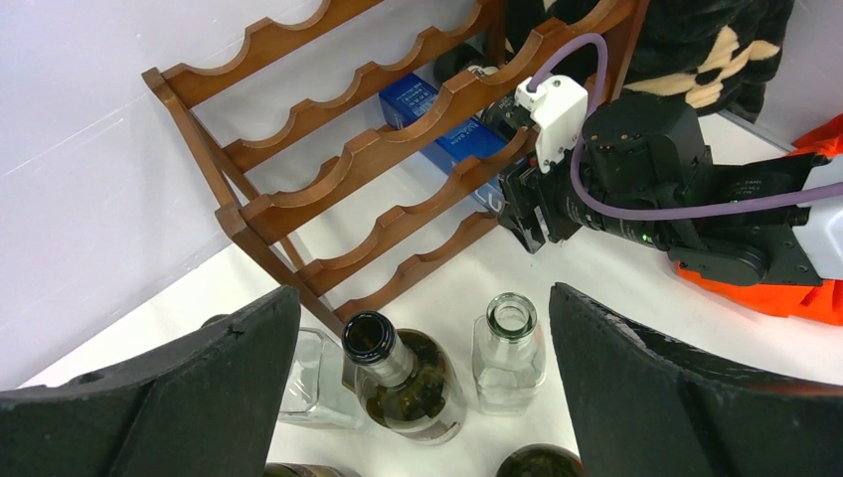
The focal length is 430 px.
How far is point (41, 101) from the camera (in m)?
0.388
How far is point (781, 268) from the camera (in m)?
0.274
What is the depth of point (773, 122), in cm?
63.9
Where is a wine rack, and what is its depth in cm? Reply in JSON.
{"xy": [258, 223], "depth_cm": 31.8}
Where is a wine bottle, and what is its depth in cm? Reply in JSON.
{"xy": [408, 392], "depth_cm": 29.4}
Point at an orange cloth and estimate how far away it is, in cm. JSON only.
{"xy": [779, 300], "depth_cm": 44.2}
